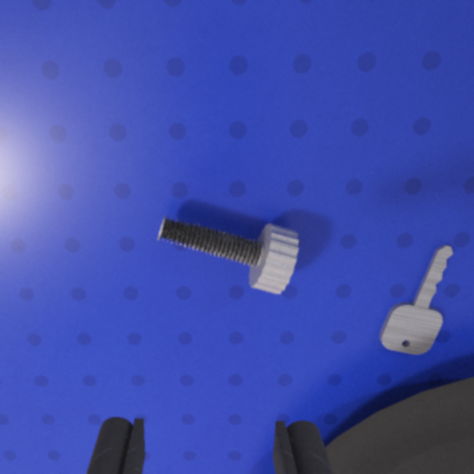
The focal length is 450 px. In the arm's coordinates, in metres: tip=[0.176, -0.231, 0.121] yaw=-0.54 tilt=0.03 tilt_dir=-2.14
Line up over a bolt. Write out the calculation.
Bolt: pixel (262, 255)
Going straight down, the gripper lands at: (207, 245)
Offset right in the picture ≈ 0.023 m
Offset up in the picture ≈ 0.004 m
Picture right, in the arm's axes = (cos(yaw), sin(yaw)) = (cos(-0.54), sin(-0.54)) = (0.858, -0.514)
Picture up, in the arm's axes = (-sin(yaw), cos(yaw)) = (0.514, 0.858)
Move = offset right * picture right + offset up * picture up = 0.023 * (0.858, -0.514) + 0.004 * (0.514, 0.858) = (0.022, -0.008) m
Goal = tip + move = (0.176, -0.231) + (0.022, -0.008) = (0.198, -0.239) m
Distance to move = sqrt(0.022^2 + (-0.008)^2) = 0.023 m
Lined up before the move (within 0.02 m)? 0.023 >= 0.02, so no
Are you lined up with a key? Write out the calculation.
Key: pixel (417, 313)
Going straight down, the gripper lands at: (207, 245)
Offset right in the picture ≈ 0.102 m
Offset up in the picture ≈ -0.031 m
Picture right, in the arm's axes = (cos(yaw), sin(yaw)) = (cos(-0.54), sin(-0.54)) = (0.858, -0.514)
Picture up, in the arm's axes = (-sin(yaw), cos(yaw)) = (0.514, 0.858)
Move = offset right * picture right + offset up * picture up = 0.102 * (0.858, -0.514) + (-0.031) * (0.514, 0.858) = (0.072, -0.079) m
Goal = tip + move = (0.176, -0.231) + (0.072, -0.079) = (0.248, -0.310) m
Distance to move = sqrt(0.072^2 + (-0.079)^2) = 0.107 m
Lined up (within 0.02 m)? 0.107 >= 0.02, so no
